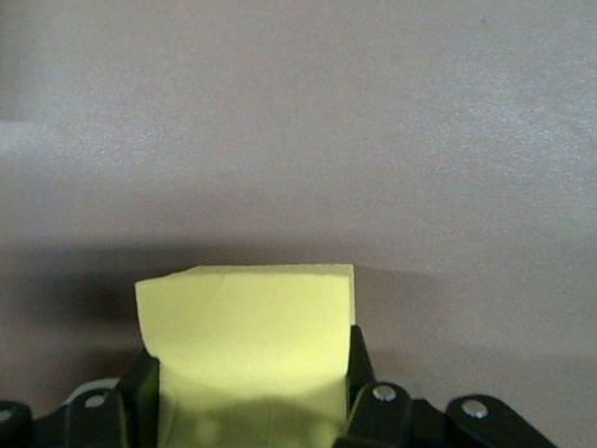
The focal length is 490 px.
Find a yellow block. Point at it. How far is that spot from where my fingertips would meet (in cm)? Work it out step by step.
Where the fingertips would meet: pixel (257, 347), depth ≈ 16.4 cm
Yellow block: pixel (249, 340), depth ≈ 12.7 cm
Ahead = object depth − fingertip depth = 12.7 − 16.4 = -3.7 cm
Right of the fingertips ≈ 0.0 cm
Down from the fingertips ≈ -1.5 cm
Total distance = √(ahead² + right² + down²) = √((-3.7)² + 0.0² + (-1.5)²) = 4.0 cm
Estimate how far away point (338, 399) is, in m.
0.124
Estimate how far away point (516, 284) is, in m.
0.175
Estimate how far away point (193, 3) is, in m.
0.201
